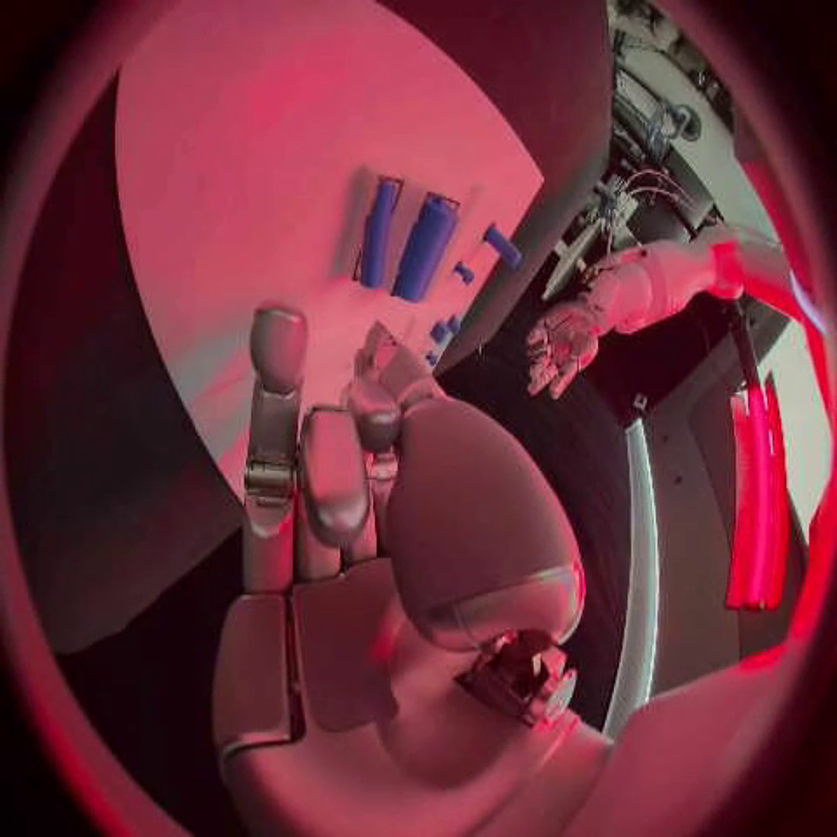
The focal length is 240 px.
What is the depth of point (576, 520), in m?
1.123
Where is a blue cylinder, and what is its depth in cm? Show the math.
Pixel: (435, 227)
Edge pixels: (403, 297), (445, 201)
Apparent span = sqrt((445 - 403)^2 + (297 - 201)^2) = 105 px
True span: about 6.4 cm
Distance = focal length * true span / apparent span = 240 * 6.4 / 105 = 14.6 cm
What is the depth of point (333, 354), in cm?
19.8
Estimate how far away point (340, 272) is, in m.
0.144
